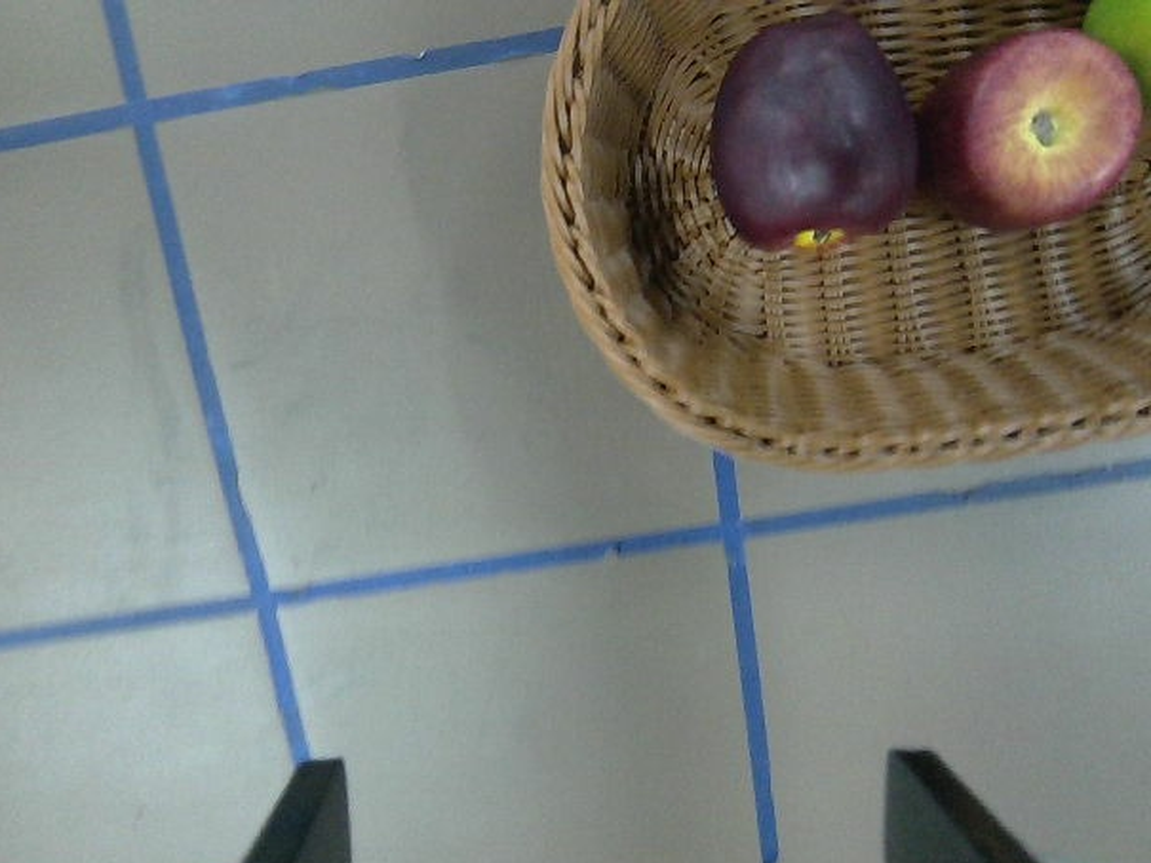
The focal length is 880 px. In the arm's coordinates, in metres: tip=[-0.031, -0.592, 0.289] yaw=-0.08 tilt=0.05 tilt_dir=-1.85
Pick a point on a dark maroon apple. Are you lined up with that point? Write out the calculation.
Dark maroon apple: pixel (815, 137)
Spot straight below the gripper: (576, 475)
Gap right in the image ≈ 0.087 m
Gap up in the image ≈ 0.142 m
Image right, in the arm's axes = (cos(yaw), sin(yaw)) = (cos(-0.08), sin(-0.08)) = (0.997, -0.080)
Image up, in the arm's axes = (-sin(yaw), cos(yaw)) = (0.080, 0.997)
Move = gap right · image right + gap up · image up = 0.087 · (0.997, -0.080) + 0.142 · (0.080, 0.997) = (0.098, 0.135) m
New position = tip + move = (-0.031, -0.592) + (0.098, 0.135) = (0.067, -0.457) m
Distance to move = √(0.098² + 0.135²) = 0.167 m
Lined up (within 0.02 m)? 0.167 ≥ 0.02, so no
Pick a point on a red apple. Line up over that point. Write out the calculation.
Red apple: pixel (1030, 128)
Spot straight below the gripper: (576, 475)
Gap right in the image ≈ 0.168 m
Gap up in the image ≈ 0.146 m
Image right, in the arm's axes = (cos(yaw), sin(yaw)) = (cos(-0.08), sin(-0.08)) = (0.997, -0.080)
Image up, in the arm's axes = (-sin(yaw), cos(yaw)) = (0.080, 0.997)
Move = gap right · image right + gap up · image up = 0.168 · (0.997, -0.080) + 0.146 · (0.080, 0.997) = (0.179, 0.132) m
New position = tip + move = (-0.031, -0.592) + (0.179, 0.132) = (0.148, -0.460) m
Distance to move = √(0.179² + 0.132²) = 0.222 m
Lined up before the move (within 0.02 m)? 0.222 ≥ 0.02, so no
